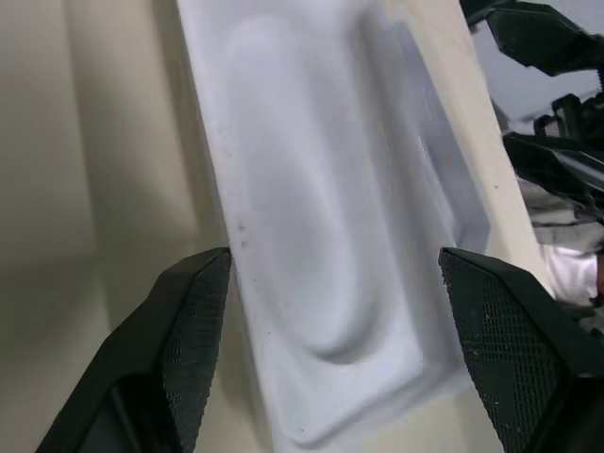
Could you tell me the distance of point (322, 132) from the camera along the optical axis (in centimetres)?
17.6

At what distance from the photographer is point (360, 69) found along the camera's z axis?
0.672 ft

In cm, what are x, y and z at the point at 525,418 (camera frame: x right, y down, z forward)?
(3.9, 3.4, 6.5)

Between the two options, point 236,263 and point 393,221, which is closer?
point 236,263

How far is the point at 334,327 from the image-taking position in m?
0.140

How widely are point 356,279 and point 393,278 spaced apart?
0.025 meters

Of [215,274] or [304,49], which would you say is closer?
[215,274]

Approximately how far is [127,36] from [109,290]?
0.297 feet

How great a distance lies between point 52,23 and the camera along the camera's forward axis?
4.49 inches

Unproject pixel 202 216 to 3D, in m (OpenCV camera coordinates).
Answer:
(-0.034, -0.004, 0.126)

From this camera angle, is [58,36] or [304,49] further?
[304,49]

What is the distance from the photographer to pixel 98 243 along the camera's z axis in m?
0.104

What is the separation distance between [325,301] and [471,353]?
2.50 inches

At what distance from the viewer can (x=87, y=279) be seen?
0.099 m

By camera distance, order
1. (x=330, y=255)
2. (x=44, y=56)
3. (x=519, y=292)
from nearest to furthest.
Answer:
1. (x=519, y=292)
2. (x=44, y=56)
3. (x=330, y=255)

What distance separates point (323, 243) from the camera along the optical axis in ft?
0.501

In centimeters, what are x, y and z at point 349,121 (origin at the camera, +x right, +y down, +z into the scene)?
(2.4, -5.5, 19.1)

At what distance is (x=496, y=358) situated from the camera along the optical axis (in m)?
0.073

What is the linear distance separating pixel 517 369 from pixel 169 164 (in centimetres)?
11.4

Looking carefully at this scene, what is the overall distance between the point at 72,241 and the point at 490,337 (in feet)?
0.345

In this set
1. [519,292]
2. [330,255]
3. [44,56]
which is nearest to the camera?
[519,292]

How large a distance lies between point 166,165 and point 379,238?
0.333 feet

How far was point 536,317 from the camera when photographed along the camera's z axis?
0.063 metres
